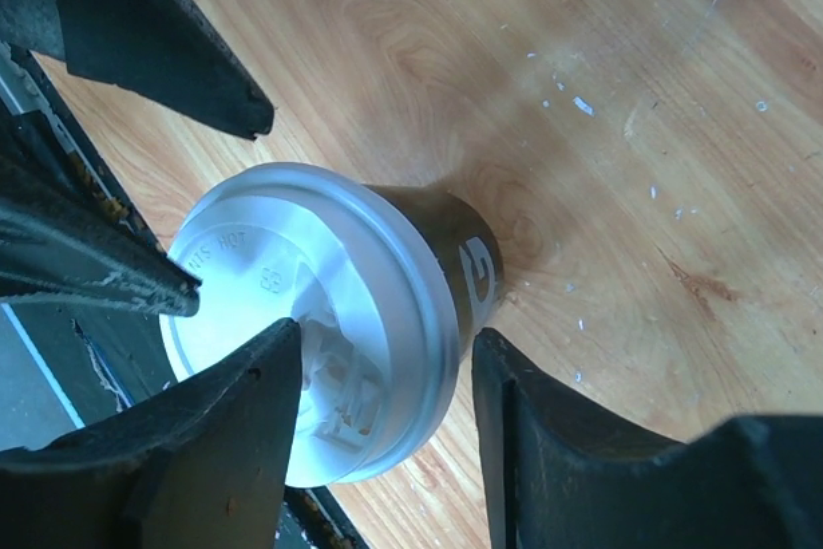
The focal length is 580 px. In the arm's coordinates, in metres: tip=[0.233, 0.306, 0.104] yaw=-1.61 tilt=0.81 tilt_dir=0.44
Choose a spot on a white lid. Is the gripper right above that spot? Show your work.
White lid: pixel (303, 251)
Spot straight below the gripper: (386, 334)
Gap right in the image ≈ -0.014 m
Gap up in the image ≈ 0.022 m
Image right, in the arm's axes = (cos(yaw), sin(yaw)) = (cos(-1.61), sin(-1.61)) = (-0.039, -0.999)
Image up, in the arm's axes = (-sin(yaw), cos(yaw)) = (0.999, -0.039)
Move = gap right · image right + gap up · image up = -0.014 · (-0.039, -0.999) + 0.022 · (0.999, -0.039) = (0.023, 0.013) m
Target = tip + move = (0.233, 0.306) + (0.023, 0.013) = (0.256, 0.319) m
Length of the move = √(0.023² + 0.013²) = 0.026 m
Lined up (within 0.02 m)? 0.026 ≥ 0.02, so no
